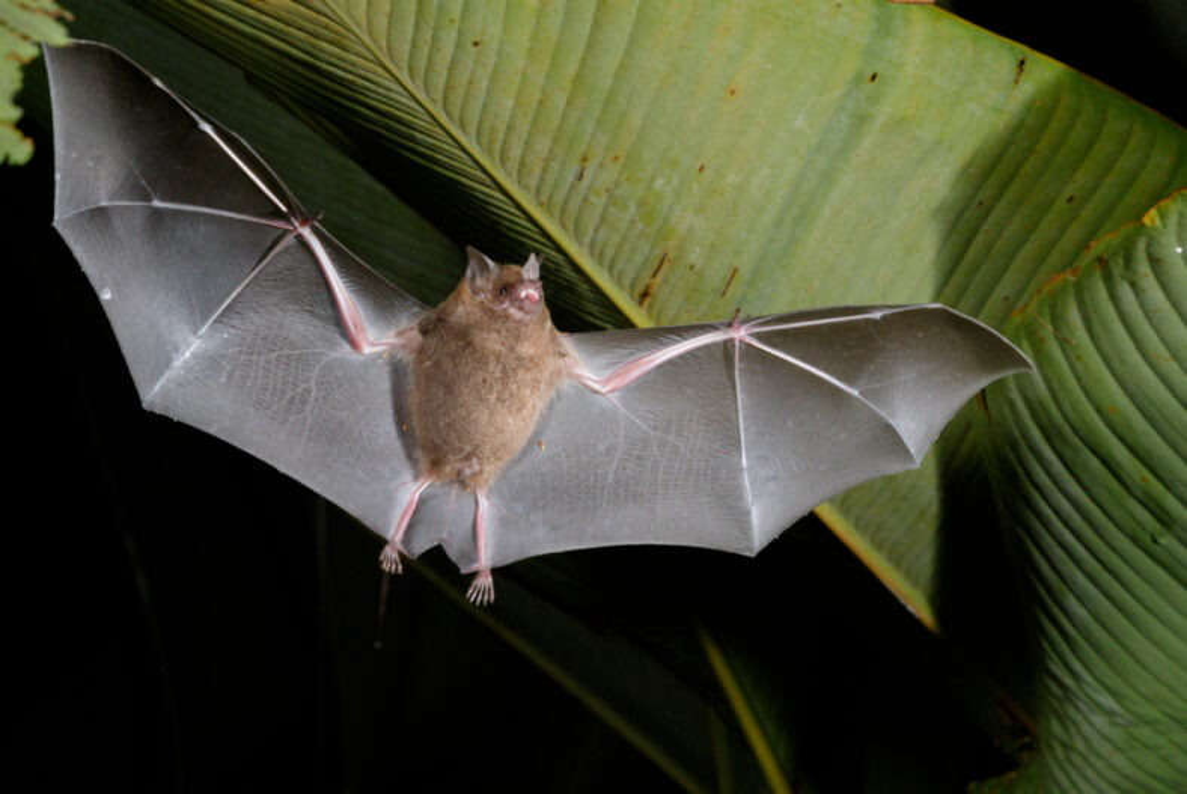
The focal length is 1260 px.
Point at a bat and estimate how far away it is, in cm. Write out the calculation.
Location: (475, 359)
Endpoints: (61, 231), (912, 464)
Span in the image = sqrt((912 - 61)^2 + (464 - 231)^2) = 882 px
Actual span ≈ 21.5 cm
Distance from the camera = focal length * actual span / span in the image = 1260 * 21.5 / 882 = 30.7 cm
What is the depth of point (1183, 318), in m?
0.25
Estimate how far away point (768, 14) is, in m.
0.26
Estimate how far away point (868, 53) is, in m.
0.27
